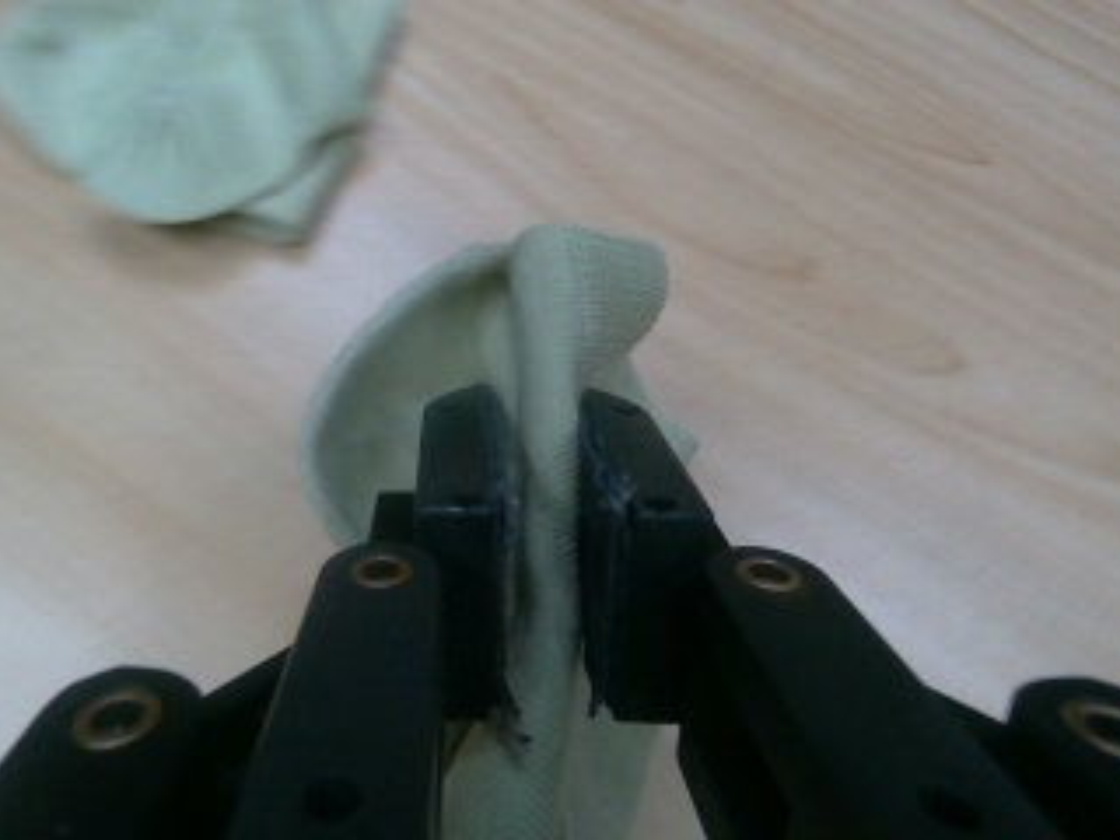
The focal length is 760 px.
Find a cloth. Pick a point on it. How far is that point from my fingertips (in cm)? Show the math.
Where the fingertips would meet: pixel (513, 463), depth ≈ 11.2 cm
Cloth: pixel (190, 99), depth ≈ 19.8 cm
Ahead = object depth - fingertip depth = 19.8 - 11.2 = 8.6 cm
Right of the fingertips ≈ -7.8 cm
Down from the fingertips ≈ -9.0 cm
Distance = √(ahead² + right² + down²) = √(8.6² + (-7.8)² + (-9.0)²) = 14.7 cm
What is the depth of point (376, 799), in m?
0.05
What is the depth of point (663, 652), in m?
0.07
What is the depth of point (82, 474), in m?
0.17
